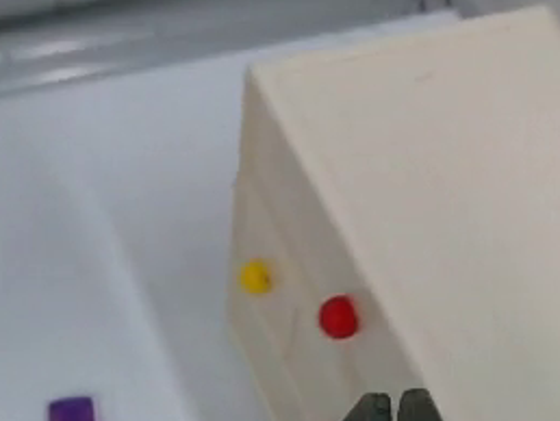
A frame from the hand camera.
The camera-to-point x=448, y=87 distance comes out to 40.3 cm.
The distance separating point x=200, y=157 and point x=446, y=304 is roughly 37.0 cm.
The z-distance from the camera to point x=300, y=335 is 44.3 cm.
